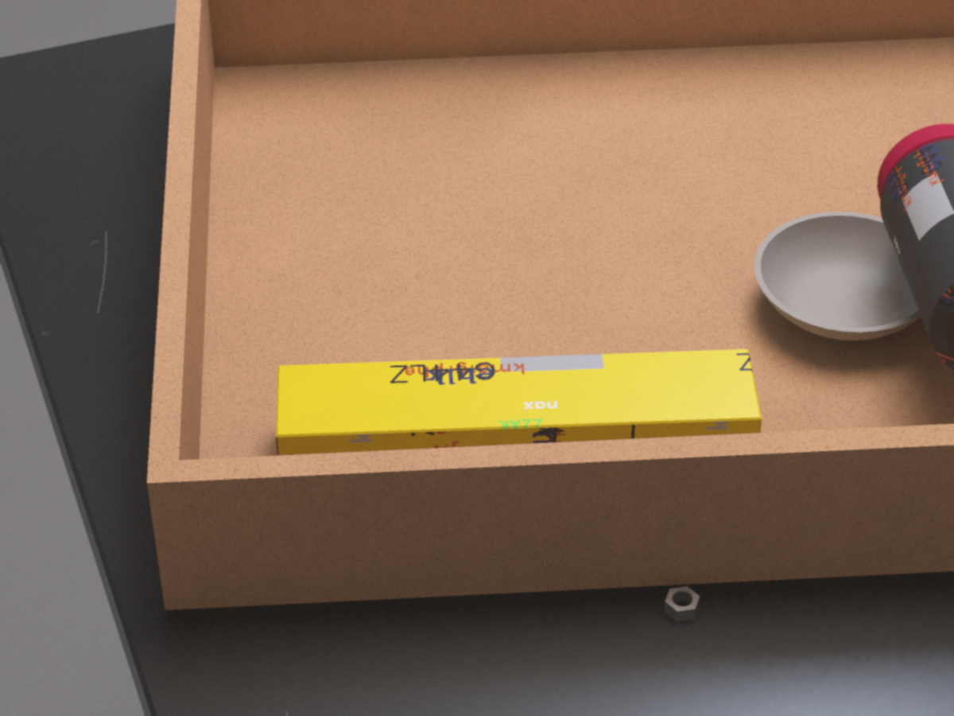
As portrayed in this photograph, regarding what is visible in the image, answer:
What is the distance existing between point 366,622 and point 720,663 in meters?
0.147

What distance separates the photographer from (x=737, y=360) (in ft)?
3.468

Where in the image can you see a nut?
(681, 597)

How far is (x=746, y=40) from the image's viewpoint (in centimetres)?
130.0

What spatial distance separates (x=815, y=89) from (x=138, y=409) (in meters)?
0.412

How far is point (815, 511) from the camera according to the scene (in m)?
0.988

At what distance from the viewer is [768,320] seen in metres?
1.134

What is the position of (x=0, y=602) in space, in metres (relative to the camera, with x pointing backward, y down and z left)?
(-1.989, 0.203, 0.395)

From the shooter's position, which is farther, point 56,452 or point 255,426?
point 56,452

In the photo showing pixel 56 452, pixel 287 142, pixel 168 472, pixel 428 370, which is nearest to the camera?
pixel 168 472

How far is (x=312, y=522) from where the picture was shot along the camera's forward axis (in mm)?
975

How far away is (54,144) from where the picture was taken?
4.089 feet

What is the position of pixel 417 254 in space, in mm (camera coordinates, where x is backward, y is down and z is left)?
(-1172, -50, 29)

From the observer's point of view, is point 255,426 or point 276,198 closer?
point 255,426

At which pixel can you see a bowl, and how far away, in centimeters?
(835,276), 115.1 centimeters

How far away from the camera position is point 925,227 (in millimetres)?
1061

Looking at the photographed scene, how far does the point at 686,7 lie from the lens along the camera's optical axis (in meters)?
1.283

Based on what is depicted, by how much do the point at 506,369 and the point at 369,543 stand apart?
4.50 inches

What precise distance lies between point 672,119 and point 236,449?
0.322 m
